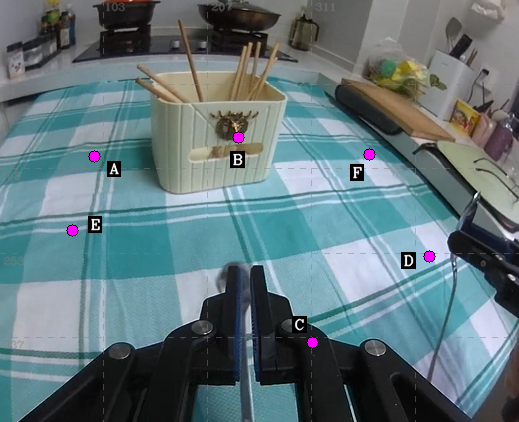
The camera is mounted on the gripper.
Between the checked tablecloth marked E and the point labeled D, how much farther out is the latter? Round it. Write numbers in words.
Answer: Three inches.
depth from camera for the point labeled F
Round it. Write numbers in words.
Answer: Twenty inches.
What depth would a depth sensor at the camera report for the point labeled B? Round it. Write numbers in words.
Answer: Twelve inches.
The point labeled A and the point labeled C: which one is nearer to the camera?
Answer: The point labeled C.
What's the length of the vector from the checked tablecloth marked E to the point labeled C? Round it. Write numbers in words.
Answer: Twelve inches.
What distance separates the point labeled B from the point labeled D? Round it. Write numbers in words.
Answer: Thirteen inches.
